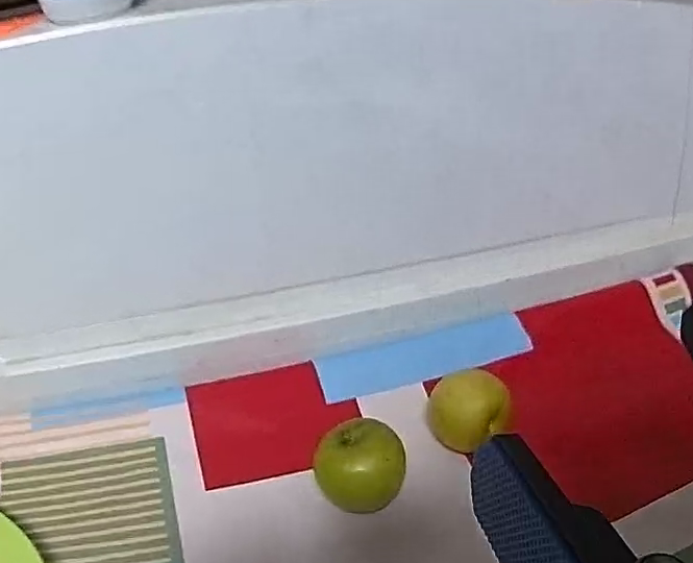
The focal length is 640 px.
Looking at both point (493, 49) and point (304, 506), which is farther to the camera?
point (493, 49)

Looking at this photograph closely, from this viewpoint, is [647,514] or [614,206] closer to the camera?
[647,514]

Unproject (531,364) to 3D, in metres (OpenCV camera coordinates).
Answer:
(0.130, 0.057, 0.431)

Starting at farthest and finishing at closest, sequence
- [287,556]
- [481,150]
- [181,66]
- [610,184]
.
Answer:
1. [610,184]
2. [481,150]
3. [181,66]
4. [287,556]

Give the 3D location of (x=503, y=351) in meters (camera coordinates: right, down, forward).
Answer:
(0.112, 0.049, 0.441)

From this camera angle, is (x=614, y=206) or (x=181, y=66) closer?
(x=181, y=66)

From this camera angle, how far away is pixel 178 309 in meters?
0.405

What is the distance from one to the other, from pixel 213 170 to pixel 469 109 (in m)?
0.174

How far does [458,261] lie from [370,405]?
12.7 cm

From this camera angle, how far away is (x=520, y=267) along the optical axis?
474 millimetres

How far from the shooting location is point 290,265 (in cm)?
41.9

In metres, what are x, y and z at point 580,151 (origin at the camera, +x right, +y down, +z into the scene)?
(0.182, -0.096, 0.461)

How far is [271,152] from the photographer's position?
0.378m

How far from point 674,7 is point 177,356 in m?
0.461

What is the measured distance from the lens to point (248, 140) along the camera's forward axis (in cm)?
37.0

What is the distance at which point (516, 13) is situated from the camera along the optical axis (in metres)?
0.390

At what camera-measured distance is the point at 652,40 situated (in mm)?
439

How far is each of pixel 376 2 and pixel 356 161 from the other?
100 mm

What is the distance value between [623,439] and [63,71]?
39.9 centimetres

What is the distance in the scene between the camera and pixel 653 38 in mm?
438

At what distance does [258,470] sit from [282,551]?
0.060 meters

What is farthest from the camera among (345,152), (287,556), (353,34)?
(345,152)

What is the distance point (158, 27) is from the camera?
320 mm
